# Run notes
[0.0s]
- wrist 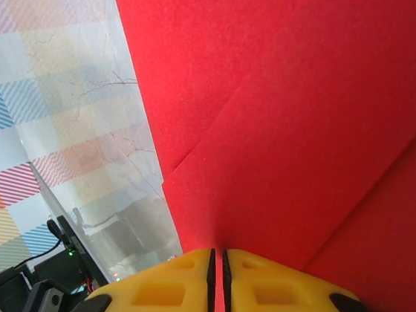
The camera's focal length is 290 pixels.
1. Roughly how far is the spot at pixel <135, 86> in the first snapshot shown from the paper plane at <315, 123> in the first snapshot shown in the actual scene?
72 millimetres
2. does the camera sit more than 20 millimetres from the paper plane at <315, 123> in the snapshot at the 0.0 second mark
Yes
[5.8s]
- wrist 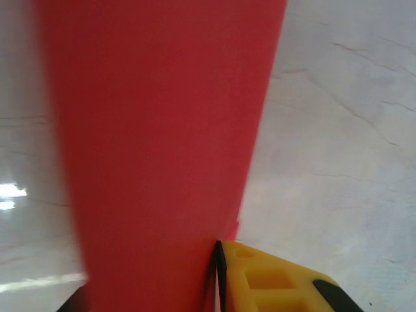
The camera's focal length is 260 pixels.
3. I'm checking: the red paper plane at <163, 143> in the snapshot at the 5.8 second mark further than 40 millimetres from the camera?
Yes
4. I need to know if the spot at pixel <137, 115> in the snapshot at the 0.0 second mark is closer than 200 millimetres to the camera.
Yes
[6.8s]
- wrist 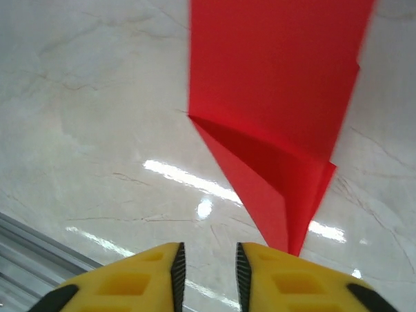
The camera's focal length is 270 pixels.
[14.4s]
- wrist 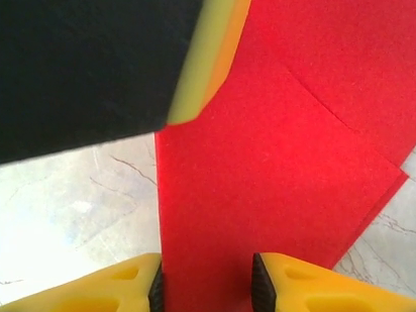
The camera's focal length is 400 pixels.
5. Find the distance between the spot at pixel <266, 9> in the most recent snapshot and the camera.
110 millimetres
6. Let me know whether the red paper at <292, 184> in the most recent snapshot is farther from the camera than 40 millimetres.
Yes
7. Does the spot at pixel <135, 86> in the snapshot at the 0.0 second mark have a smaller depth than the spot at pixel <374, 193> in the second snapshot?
Yes
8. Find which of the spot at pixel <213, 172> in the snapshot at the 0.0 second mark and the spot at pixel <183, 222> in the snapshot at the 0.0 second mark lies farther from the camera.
The spot at pixel <183, 222> in the snapshot at the 0.0 second mark
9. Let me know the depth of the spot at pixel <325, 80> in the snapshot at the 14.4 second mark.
106 millimetres
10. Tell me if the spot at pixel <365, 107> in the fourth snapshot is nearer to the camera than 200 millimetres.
Yes
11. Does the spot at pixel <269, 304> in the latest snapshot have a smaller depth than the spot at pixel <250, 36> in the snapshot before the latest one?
Yes
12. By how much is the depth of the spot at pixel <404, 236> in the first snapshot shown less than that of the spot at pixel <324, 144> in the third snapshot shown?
112 millimetres
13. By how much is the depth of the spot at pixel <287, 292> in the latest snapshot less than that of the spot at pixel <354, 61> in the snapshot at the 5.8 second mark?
39 millimetres
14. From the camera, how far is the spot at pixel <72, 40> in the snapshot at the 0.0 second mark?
136 millimetres
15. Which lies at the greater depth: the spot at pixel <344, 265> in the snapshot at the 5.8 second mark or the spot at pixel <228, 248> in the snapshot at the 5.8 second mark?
The spot at pixel <344, 265> in the snapshot at the 5.8 second mark
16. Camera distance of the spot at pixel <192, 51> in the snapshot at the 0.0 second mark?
70 millimetres
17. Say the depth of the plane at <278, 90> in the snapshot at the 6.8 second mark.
161 millimetres
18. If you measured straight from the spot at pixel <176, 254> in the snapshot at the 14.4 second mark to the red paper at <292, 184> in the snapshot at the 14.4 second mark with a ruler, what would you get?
34 millimetres
